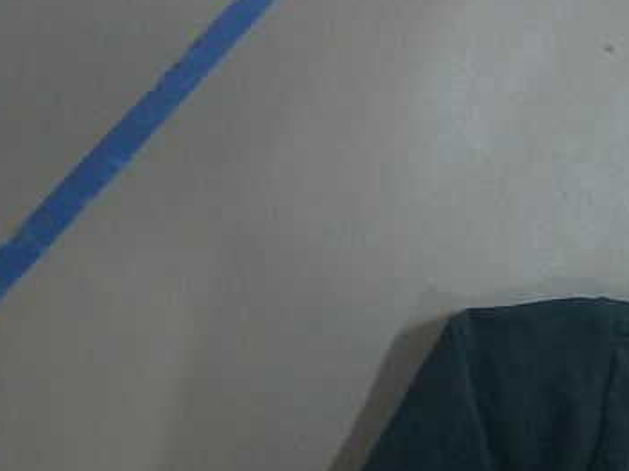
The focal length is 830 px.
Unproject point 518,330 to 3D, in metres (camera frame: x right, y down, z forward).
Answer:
(0.072, 0.034, 0.293)

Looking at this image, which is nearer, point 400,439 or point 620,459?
point 400,439

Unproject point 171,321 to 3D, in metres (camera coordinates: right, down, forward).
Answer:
(-0.043, 0.025, 0.257)

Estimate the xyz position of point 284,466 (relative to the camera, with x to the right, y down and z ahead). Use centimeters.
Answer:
(-0.9, 7.0, 26.0)

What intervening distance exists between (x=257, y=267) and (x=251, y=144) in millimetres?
41

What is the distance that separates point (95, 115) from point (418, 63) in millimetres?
116

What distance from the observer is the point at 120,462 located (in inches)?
9.67

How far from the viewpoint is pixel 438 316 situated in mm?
286

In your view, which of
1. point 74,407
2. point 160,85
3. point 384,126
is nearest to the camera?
point 74,407

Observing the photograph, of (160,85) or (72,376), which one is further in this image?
(160,85)

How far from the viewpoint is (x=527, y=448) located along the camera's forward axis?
0.285 metres

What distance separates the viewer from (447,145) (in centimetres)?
29.9

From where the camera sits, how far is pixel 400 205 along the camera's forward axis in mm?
288

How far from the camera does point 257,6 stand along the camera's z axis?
11.15 inches

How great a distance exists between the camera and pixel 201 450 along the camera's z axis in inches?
9.97

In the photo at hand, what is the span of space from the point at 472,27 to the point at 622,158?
0.081 m

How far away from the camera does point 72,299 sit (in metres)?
0.249

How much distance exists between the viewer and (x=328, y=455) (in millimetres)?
266

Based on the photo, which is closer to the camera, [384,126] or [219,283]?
[219,283]

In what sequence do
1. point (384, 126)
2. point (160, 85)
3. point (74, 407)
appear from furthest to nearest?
1. point (384, 126)
2. point (160, 85)
3. point (74, 407)

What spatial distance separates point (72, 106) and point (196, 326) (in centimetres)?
7.7

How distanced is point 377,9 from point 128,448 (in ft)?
0.555

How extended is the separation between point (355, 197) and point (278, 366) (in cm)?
6.2
